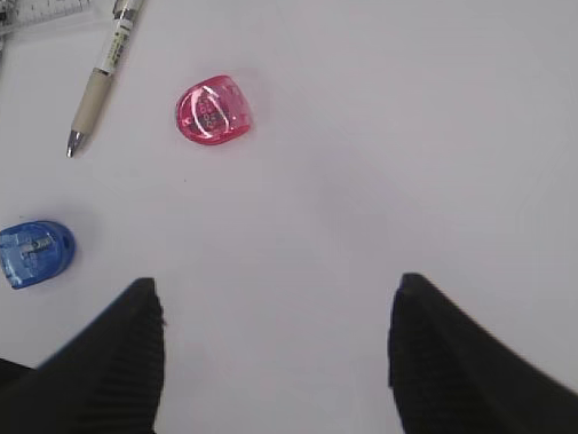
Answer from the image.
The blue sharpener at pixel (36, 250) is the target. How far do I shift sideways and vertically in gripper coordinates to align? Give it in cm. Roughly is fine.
left by 13 cm / down by 10 cm

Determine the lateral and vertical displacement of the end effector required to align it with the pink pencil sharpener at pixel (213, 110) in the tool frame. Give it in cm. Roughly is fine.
left by 3 cm / down by 3 cm

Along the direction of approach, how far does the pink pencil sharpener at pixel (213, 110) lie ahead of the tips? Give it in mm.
212 mm

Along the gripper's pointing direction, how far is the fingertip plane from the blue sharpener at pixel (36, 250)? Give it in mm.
184 mm

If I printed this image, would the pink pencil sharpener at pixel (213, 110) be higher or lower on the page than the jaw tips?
higher

